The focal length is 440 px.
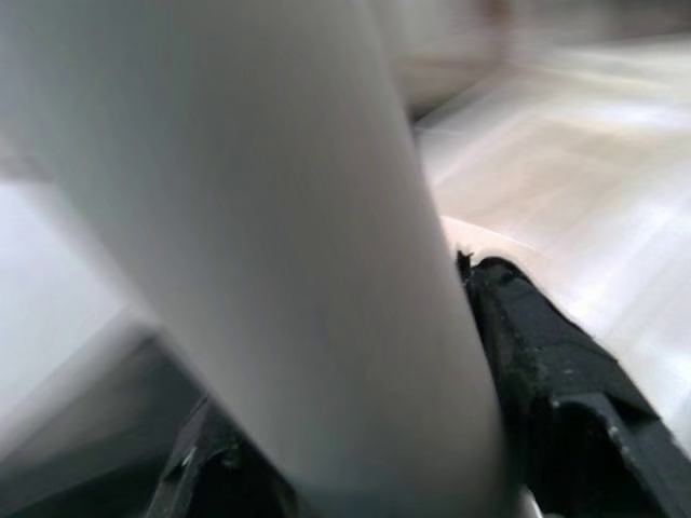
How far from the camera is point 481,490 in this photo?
0.063 meters

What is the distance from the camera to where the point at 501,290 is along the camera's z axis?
0.240 ft

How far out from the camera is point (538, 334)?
63mm

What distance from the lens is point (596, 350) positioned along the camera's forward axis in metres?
0.061

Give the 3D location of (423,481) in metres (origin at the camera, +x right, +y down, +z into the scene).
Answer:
(0.011, 0.031, 0.060)

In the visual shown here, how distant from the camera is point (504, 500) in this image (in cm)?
6.5

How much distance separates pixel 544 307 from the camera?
68mm

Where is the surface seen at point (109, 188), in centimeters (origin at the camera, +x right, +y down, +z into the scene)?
(-3.1, -0.9, 5.8)

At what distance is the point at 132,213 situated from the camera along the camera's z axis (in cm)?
5.9

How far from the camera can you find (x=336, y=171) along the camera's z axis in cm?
6.1

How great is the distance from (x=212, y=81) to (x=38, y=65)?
2.0 cm

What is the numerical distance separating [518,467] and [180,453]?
5.0 centimetres

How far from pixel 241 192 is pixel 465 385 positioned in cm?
4.0

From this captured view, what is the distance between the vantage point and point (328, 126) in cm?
6.0

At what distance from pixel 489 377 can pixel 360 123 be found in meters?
0.042

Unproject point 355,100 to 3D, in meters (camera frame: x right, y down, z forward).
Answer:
(0.001, -0.022, 0.063)
